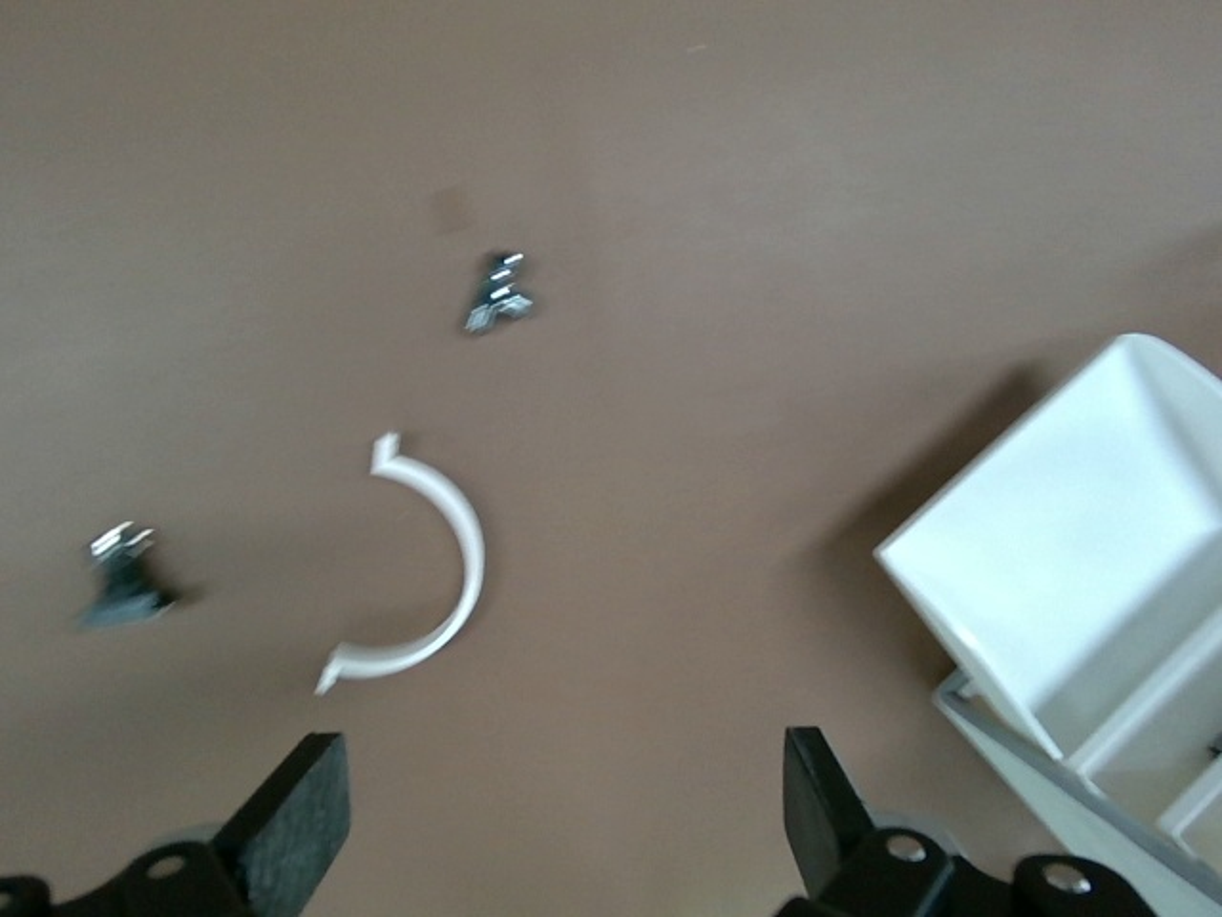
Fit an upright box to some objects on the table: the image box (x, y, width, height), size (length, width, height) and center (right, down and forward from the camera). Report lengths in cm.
- small silver metal part: [82, 522, 96, 107]; [6.8, 5.8, 2.0]; [-34.9, 8.4, 52.1] cm
- white curved plastic handle: [315, 432, 170, 263]; [19.7, 10.0, 1.5]; [-14.7, 8.7, 55.6] cm

